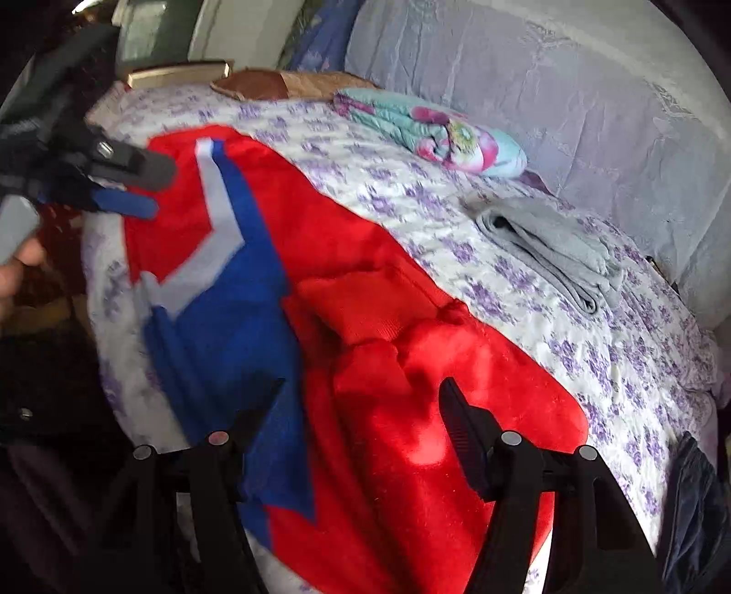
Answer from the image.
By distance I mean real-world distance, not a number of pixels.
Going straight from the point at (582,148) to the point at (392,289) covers 34 inches.
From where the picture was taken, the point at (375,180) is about 13 inches away.
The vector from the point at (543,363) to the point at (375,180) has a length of 11 inches.
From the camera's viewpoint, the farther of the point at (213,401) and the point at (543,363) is the point at (543,363).
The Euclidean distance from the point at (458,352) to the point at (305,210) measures 6 inches.
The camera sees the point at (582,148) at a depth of 21 inches.
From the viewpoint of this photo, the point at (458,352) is 5 inches away.
